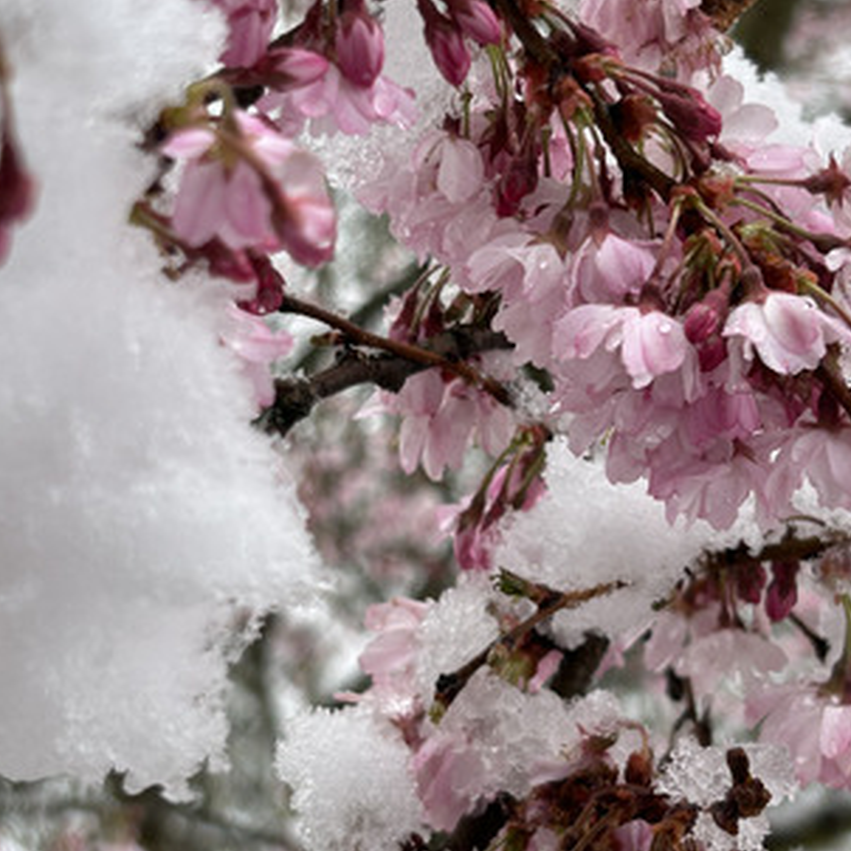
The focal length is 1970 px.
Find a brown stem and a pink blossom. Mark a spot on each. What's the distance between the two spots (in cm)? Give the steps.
Brown stem: at (395, 348), depth ≈ 42.8 cm
Pink blossom: at (652, 18), depth ≈ 42.7 cm
Difference in the image plane ≈ 9.1 cm
Depth difference = 42.8 - 42.7 = 0.1 cm
Total distance = sqrt(difference in the image plane^2 + depth difference^2) = sqrt(9.1^2 + 0.1^2) = 9.1 cm
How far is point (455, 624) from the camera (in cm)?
48.5
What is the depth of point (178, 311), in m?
0.31
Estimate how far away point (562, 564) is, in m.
0.48
